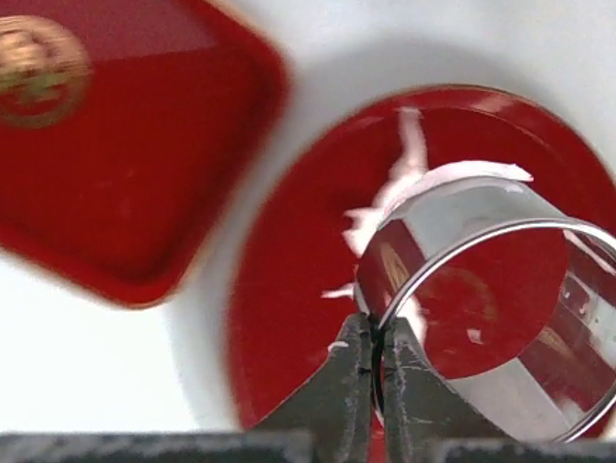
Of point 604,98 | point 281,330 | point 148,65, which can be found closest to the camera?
point 148,65

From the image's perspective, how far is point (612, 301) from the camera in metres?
0.143

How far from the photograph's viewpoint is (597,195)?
16.16 inches

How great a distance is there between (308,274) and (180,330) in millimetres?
80

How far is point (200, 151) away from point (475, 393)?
237 millimetres

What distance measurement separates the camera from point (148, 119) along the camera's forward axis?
0.345 metres

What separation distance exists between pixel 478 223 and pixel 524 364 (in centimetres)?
5.6

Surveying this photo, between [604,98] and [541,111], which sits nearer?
[541,111]

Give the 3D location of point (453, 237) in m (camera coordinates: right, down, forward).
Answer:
(0.032, 0.001, 0.130)

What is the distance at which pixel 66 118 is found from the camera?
33.5cm

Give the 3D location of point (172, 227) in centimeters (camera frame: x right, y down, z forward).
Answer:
(-7.5, -0.2, 35.3)

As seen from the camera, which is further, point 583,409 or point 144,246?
point 144,246

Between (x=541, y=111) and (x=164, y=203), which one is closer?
(x=164, y=203)

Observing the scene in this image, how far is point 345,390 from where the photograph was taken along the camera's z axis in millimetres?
95

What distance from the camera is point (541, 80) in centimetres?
40.9

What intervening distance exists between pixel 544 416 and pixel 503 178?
0.064 metres

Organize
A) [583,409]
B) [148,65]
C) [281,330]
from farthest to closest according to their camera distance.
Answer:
[281,330] > [148,65] > [583,409]

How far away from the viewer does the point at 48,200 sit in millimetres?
337

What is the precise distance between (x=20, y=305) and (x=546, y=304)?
27.9 cm

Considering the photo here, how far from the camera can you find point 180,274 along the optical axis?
34.1cm

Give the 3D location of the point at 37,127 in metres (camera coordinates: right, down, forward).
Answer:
(-0.138, -0.053, 0.332)

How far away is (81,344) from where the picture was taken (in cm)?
34.5

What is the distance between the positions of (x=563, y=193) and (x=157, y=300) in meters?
0.284
